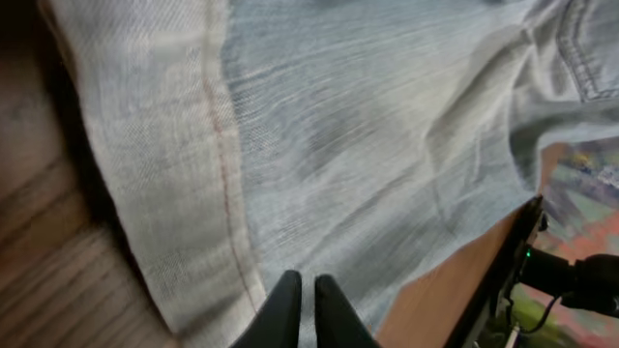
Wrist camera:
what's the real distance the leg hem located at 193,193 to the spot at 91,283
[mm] 39 mm.
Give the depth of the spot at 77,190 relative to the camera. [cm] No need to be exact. 8 cm.
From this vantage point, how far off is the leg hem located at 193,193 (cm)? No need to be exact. 11 cm.
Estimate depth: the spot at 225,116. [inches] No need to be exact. 4 in.
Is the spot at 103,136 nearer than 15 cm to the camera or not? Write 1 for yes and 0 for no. 1
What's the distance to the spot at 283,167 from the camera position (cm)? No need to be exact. 13 cm.
